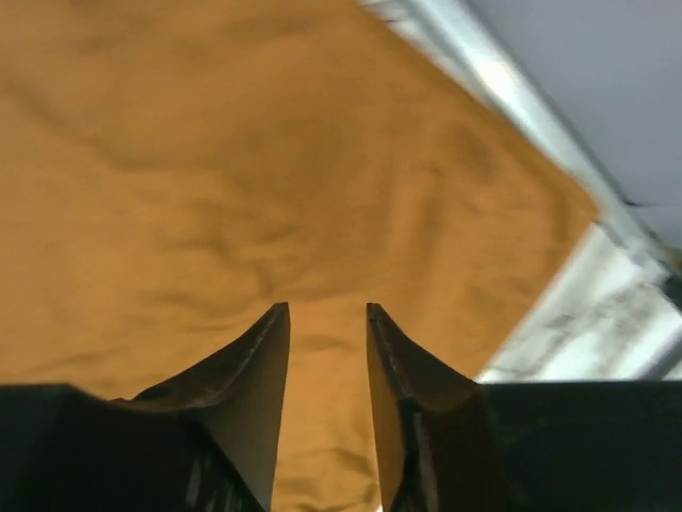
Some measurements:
How far do I shift left or right to line up with the cloth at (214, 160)?
A. 0.053 m to the left B. 0.053 m to the right
A

Range to the cloth?
A. 0.416 m B. 0.192 m
B

